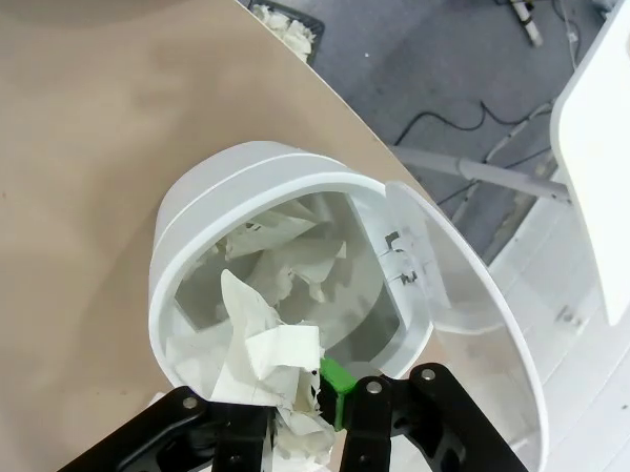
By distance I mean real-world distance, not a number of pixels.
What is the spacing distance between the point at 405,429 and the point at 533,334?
4.654 ft

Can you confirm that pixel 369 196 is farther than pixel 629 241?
No

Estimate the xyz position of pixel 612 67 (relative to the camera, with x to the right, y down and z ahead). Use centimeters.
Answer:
(43.5, -25.4, 39.9)

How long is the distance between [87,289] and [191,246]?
17.2cm

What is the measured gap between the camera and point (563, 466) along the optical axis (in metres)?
0.877

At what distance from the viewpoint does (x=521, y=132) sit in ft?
5.116

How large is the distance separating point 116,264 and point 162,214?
0.068m

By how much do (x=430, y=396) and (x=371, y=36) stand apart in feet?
4.286

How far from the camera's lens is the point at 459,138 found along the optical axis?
56.43 inches

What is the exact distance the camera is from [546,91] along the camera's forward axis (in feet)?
5.076

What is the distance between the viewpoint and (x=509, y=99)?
4.820 feet

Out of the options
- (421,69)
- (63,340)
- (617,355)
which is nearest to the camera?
(63,340)

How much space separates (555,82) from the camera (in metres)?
1.554

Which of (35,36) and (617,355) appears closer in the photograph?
(35,36)

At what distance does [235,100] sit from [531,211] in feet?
5.787

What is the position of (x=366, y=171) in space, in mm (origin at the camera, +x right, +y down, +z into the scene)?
(41, -52, 303)

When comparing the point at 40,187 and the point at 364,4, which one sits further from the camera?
the point at 364,4

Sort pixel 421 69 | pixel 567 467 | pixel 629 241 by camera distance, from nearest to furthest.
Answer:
pixel 629 241 < pixel 567 467 < pixel 421 69

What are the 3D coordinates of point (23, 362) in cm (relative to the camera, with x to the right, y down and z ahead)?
(-24.9, 10.4, 24.5)

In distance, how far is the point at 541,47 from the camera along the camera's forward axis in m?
1.444

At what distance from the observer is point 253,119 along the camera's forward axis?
25.9cm

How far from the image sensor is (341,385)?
108mm

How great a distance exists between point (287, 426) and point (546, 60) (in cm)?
200.9
